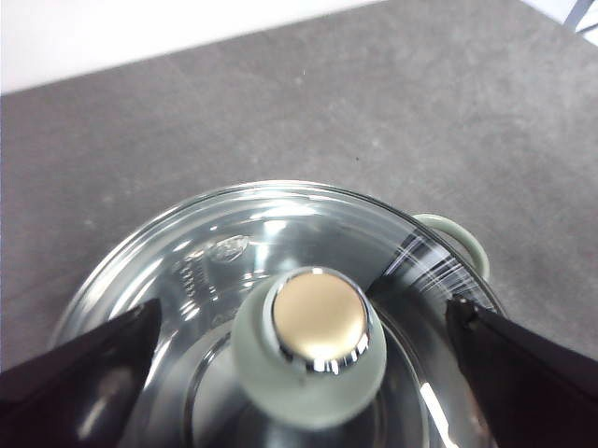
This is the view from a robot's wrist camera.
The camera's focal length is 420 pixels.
How far away does the lid located at 225,253 sit from the point where this was shot? Report lengths in cm. A rough figure will do. Answer in a sentence.
=> As far as I can tell, the lid located at 225,253 is 28 centimetres from the camera.
When you look at this picture and think about how far things are from the camera, which would you say is nearer, the point at 97,149 or the knob located at 317,350? Answer in a sentence.
=> Of the point at 97,149 and the knob located at 317,350, the one in front from the camera's view is the knob located at 317,350.
Tell me the distance between the point at 61,179 and the knob located at 317,350. Report lengths in cm. A rough figure will do. Answer in a sentence.
=> The distance from the point at 61,179 to the knob located at 317,350 is 38 centimetres.
